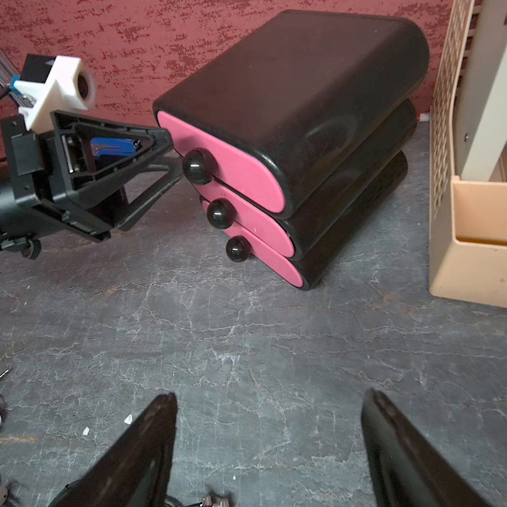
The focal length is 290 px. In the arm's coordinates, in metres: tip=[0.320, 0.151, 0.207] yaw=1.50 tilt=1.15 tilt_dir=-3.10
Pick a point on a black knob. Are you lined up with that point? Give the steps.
Black knob: at (238, 247)
Going straight down, the gripper lands at: (320, 461)
Offset right in the picture ≈ -0.070 m
Offset up in the picture ≈ 0.192 m
Picture right, in the arm's axes = (cos(yaw), sin(yaw)) = (cos(1.50), sin(1.50)) = (0.071, 0.997)
Picture up, in the arm's axes = (-sin(yaw), cos(yaw)) = (-0.997, 0.071)
Move = offset right × picture right + offset up × picture up = -0.070 × (0.071, 0.997) + 0.192 × (-0.997, 0.071) = (-0.196, -0.056) m
Goal = tip + move = (0.320, 0.151) + (-0.196, -0.056) = (0.124, 0.095) m
Distance to move = √((-0.196)² + (-0.056)²) = 0.204 m
Lined up (within 0.02 m)? 0.204 ≥ 0.02, so no
